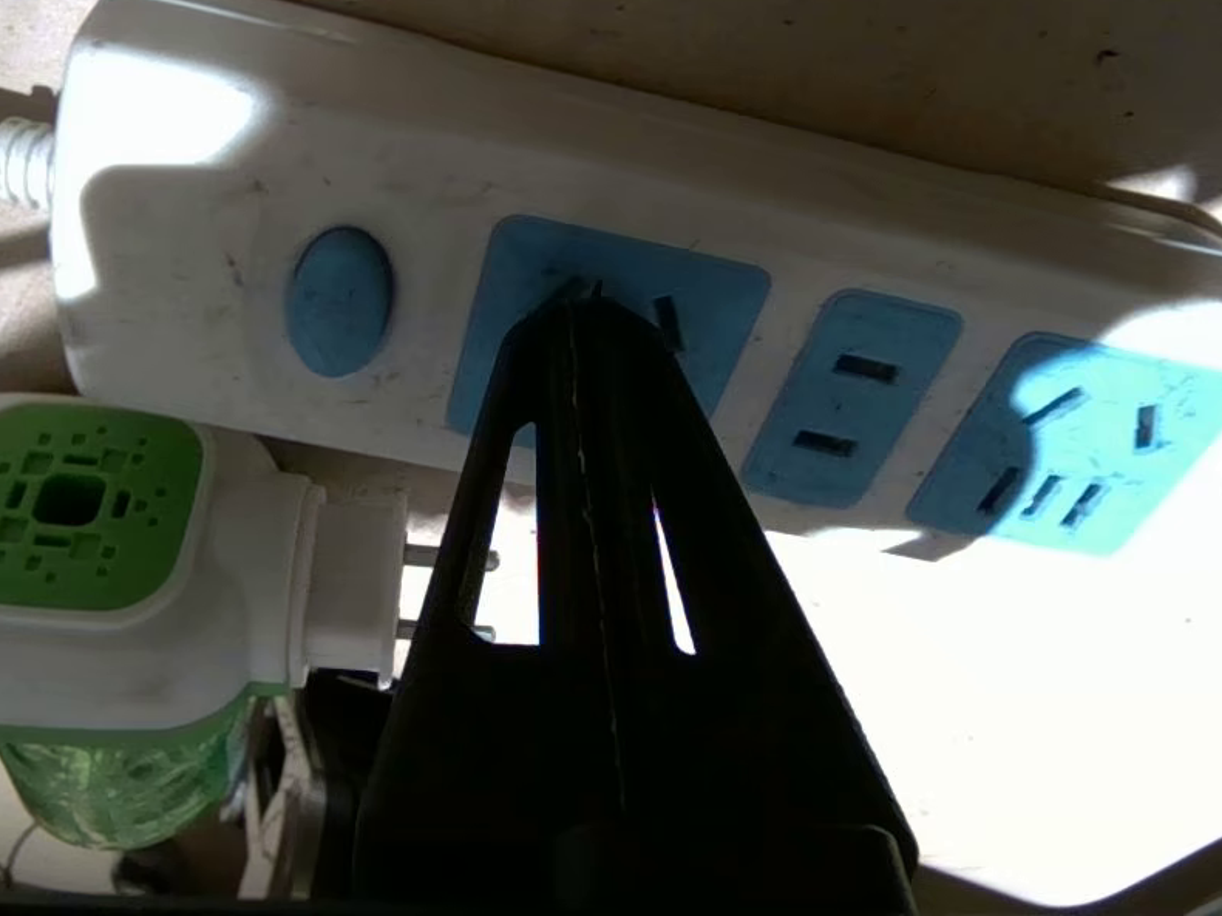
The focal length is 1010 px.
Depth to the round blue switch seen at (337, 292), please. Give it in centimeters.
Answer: 12.5 cm from the camera.
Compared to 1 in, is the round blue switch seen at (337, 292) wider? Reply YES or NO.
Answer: NO
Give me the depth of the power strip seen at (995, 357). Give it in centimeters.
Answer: 12.7 cm, roughly.
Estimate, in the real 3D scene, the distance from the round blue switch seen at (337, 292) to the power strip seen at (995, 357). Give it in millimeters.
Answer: They're about 83 mm apart.
